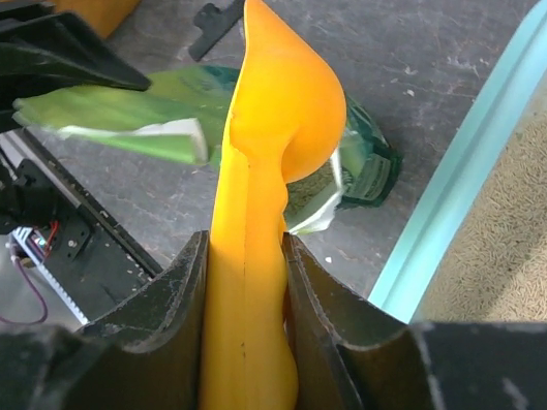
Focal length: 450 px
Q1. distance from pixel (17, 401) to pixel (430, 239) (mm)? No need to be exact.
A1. 330

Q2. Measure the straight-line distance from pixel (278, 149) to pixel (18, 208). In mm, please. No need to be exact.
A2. 554

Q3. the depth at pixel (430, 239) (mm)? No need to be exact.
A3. 333

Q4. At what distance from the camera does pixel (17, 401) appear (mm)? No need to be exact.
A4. 31

